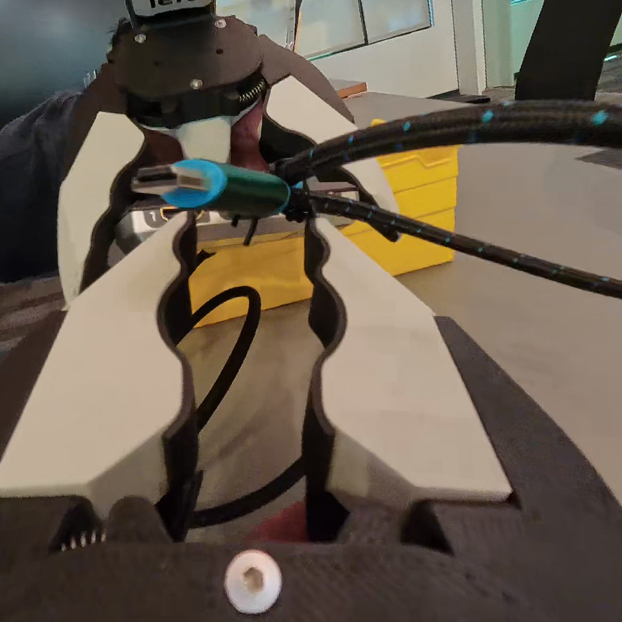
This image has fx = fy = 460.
Query: Depth to pixel 523,419, please.
Result: Approx. 80 mm.
Query: Depth to pixel 0,264, please.
Result: Approx. 339 mm.
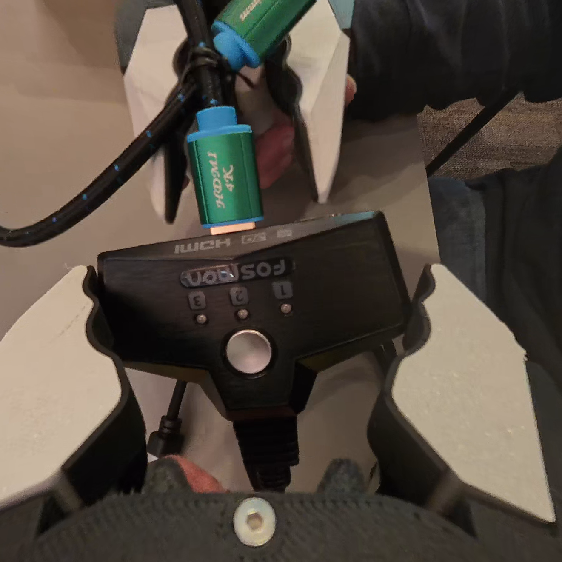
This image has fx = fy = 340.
Query: Depth to pixel 531,18, please.
Result: Approx. 279 mm.
Query: Depth to pixel 283,262, please.
Result: Approx. 102 mm.
